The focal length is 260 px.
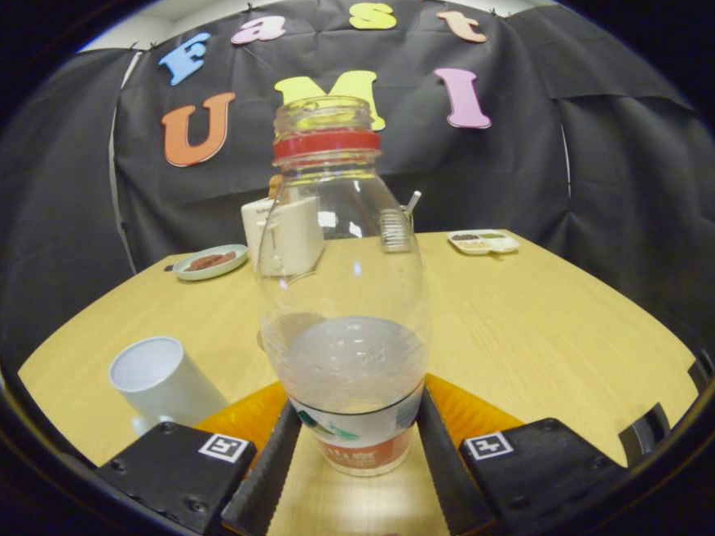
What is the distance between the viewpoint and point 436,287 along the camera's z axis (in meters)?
0.39

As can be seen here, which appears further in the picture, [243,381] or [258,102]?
[258,102]

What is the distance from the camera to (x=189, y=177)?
729 mm

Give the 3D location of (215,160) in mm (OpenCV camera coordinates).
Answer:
(-479, -420, 721)

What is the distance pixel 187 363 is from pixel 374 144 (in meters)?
0.18

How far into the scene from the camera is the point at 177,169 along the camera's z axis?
28.08 inches

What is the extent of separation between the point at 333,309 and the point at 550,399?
217mm

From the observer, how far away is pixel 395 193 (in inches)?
30.47

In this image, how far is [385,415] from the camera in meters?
0.09

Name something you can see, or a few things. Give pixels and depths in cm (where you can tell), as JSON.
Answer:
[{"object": "wooden table", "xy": [545, 323], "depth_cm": 25.2}, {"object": "pale plate", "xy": [198, 275], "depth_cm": 51.4}, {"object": "white cup", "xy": [162, 379]}, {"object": "clear plastic bottle", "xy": [346, 299]}, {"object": "small white divided dish", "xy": [483, 242], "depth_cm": 55.5}, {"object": "orange coaster", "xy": [474, 412], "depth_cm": 8.8}]

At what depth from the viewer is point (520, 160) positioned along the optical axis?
69.8 cm

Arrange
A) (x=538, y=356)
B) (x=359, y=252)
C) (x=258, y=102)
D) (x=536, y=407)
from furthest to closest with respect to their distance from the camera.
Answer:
(x=258, y=102) > (x=538, y=356) > (x=536, y=407) > (x=359, y=252)

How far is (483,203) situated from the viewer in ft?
2.51

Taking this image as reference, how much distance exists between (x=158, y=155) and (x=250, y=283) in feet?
2.58

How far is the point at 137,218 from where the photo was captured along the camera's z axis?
0.75 metres

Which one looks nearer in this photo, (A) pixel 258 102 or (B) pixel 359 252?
(B) pixel 359 252

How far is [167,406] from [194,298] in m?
0.38

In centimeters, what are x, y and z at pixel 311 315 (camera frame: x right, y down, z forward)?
(-1.4, 1.6, 7.7)
